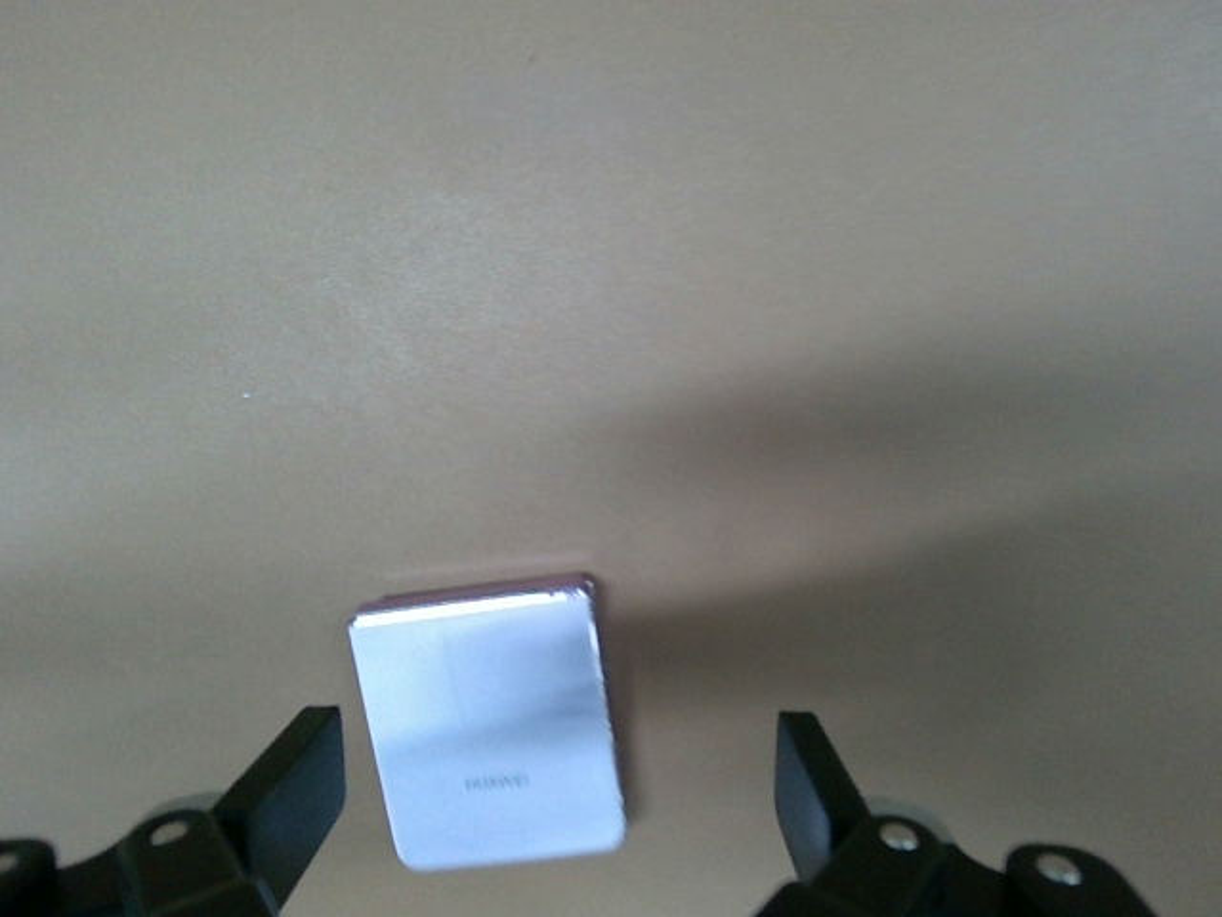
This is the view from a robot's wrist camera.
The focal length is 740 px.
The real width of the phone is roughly 7 cm.
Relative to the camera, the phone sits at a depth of 22 cm.
